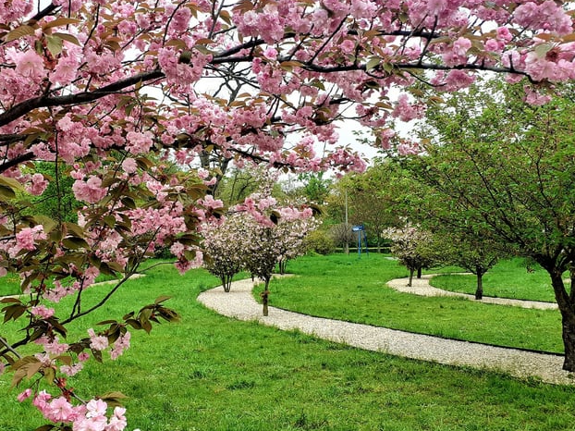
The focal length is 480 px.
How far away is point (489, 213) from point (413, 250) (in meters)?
9.82

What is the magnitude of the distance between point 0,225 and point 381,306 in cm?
1067

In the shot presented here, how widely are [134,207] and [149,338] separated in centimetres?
674

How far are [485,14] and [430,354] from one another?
20.8 feet

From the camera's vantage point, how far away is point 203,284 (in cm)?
1693

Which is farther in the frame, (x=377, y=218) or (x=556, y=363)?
(x=377, y=218)

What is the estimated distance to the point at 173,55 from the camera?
188 centimetres

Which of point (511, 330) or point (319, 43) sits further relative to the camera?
point (511, 330)

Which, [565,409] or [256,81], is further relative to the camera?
[565,409]

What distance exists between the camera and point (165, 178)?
121 inches

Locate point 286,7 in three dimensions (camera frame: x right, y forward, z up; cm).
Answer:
(-1, 207, 90)

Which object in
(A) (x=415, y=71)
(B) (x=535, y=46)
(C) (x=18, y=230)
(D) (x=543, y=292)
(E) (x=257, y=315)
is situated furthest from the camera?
(D) (x=543, y=292)

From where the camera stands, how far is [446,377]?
252 inches

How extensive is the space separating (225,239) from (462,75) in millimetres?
11509

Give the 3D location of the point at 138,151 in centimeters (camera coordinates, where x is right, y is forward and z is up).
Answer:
(-84, 264, 36)

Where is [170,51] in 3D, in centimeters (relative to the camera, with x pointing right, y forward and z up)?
(-47, 188, 66)

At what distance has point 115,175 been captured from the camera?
2550mm

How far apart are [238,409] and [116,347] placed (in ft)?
9.82

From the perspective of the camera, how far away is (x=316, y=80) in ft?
8.38

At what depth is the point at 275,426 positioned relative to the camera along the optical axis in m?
4.63

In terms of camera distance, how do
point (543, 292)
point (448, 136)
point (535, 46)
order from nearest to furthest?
point (535, 46) < point (448, 136) < point (543, 292)

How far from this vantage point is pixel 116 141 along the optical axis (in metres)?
2.69

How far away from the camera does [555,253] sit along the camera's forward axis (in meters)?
6.24
